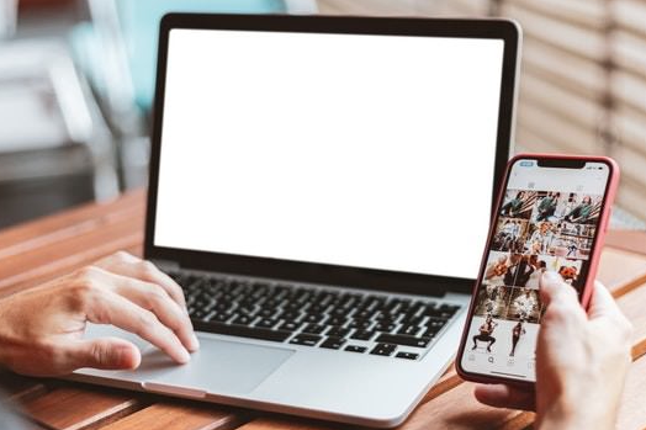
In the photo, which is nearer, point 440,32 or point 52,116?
point 440,32

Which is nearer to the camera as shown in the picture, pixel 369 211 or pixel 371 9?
pixel 369 211

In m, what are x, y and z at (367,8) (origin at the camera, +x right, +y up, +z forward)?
(0.17, 0.80, 4.12)

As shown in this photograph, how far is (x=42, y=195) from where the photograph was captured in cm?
406

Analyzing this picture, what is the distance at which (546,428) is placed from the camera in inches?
30.4

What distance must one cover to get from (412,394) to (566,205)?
0.77 ft

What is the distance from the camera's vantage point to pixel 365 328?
1096mm

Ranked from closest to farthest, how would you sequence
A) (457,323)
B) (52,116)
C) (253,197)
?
(457,323), (253,197), (52,116)

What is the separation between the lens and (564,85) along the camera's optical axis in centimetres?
276

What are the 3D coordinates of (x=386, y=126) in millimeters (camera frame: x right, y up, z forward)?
(73, 102, 1231)

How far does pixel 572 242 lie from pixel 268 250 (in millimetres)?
422

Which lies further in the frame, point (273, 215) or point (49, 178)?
point (49, 178)

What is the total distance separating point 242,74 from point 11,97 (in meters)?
2.61

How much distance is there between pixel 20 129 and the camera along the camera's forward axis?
3433mm

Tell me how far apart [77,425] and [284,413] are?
0.19m

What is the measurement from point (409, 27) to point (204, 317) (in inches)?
15.9

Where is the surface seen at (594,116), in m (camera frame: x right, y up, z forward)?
(0.67, 0.24, 2.63)

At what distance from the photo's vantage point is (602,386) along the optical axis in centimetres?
80

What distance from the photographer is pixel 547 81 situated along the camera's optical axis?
9.36 ft

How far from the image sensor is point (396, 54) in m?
1.22

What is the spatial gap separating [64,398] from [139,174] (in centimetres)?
276

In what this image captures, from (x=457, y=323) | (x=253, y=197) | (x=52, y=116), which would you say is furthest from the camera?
(x=52, y=116)

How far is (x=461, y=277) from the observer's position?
1179mm
